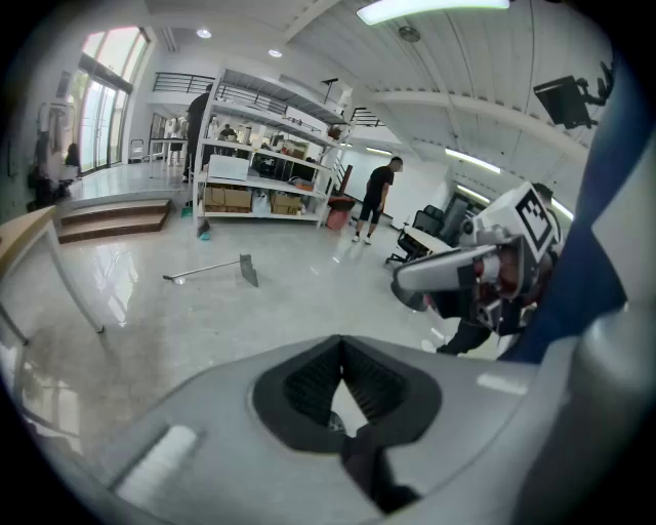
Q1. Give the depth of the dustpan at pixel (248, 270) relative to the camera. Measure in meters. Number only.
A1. 1.17

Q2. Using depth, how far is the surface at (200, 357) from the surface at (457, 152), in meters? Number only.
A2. 5.03

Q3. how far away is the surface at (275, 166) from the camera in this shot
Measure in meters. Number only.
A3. 3.62

